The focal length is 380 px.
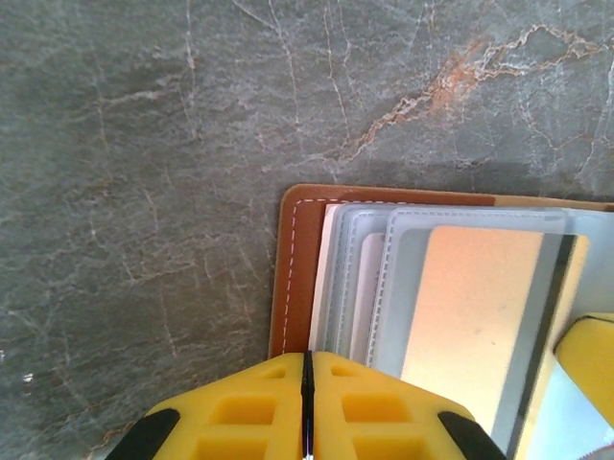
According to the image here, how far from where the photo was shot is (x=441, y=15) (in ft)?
0.285

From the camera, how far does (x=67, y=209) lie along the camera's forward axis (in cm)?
6.8

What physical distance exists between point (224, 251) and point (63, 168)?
3.4 centimetres

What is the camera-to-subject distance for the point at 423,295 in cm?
9.2

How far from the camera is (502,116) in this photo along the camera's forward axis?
4.02 inches

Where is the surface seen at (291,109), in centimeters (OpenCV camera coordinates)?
(-0.2, -2.5, 7.9)

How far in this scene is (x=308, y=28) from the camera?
0.249ft

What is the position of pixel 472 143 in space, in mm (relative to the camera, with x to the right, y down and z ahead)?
(45, -23, 100)

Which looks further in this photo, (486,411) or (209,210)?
(486,411)

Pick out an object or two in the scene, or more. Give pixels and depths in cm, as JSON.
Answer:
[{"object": "card", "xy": [480, 307], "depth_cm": 9.8}]

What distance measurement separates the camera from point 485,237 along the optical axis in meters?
0.094

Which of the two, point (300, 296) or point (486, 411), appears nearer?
point (300, 296)

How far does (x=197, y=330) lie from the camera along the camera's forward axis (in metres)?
0.084

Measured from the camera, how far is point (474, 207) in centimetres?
9.4

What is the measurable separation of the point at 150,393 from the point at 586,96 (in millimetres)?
145

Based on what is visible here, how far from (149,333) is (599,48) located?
14.4 centimetres

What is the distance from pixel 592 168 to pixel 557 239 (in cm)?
4.1
